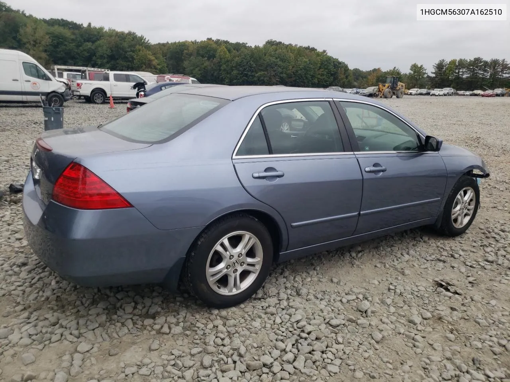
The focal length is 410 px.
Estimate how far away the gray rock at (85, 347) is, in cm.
245.7
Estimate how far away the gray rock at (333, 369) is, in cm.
241.0
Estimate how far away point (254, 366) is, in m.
2.40
